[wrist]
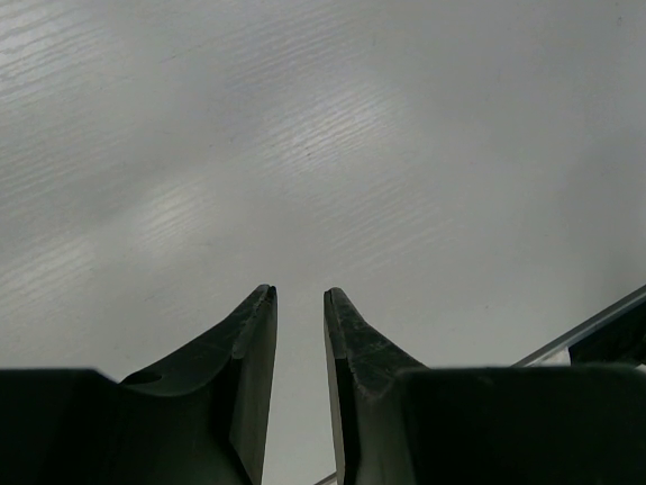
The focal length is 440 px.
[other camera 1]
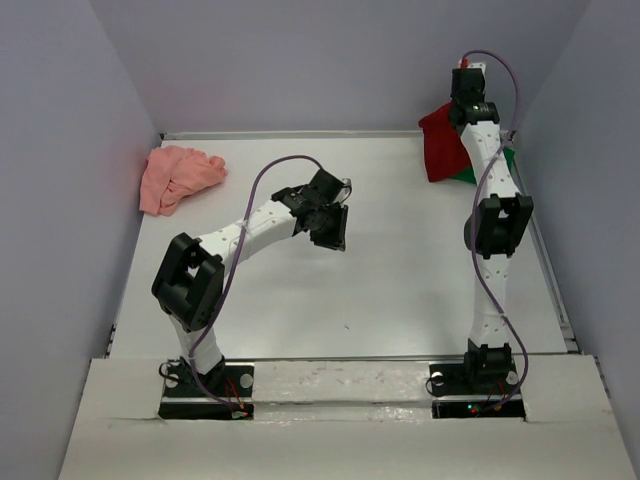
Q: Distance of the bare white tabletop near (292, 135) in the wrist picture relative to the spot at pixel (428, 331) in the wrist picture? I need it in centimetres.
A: 17.5 centimeters
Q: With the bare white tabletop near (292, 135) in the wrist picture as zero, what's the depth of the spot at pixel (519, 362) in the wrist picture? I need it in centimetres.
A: 15.1 centimeters
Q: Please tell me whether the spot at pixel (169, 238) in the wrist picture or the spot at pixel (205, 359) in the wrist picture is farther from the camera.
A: the spot at pixel (169, 238) in the wrist picture
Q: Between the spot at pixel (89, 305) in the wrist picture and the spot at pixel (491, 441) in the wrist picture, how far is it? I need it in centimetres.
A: 23.0 centimeters
